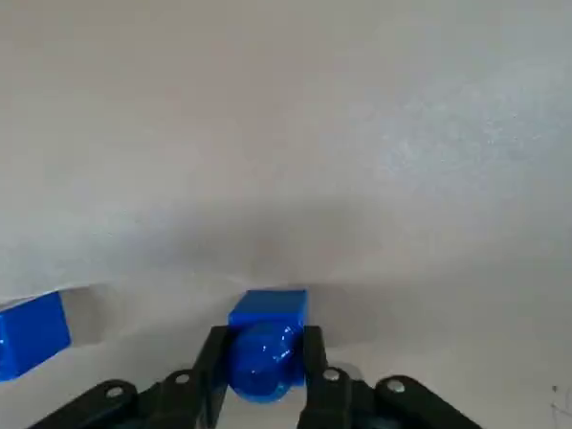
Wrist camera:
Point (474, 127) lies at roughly 17.1 cm from the camera.
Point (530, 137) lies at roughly 16.9 cm from the camera.
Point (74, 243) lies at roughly 19.6 cm from the camera.
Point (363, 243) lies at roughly 18.0 cm from the camera.
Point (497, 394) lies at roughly 17.7 cm from the camera.
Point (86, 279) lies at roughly 19.6 cm from the camera.
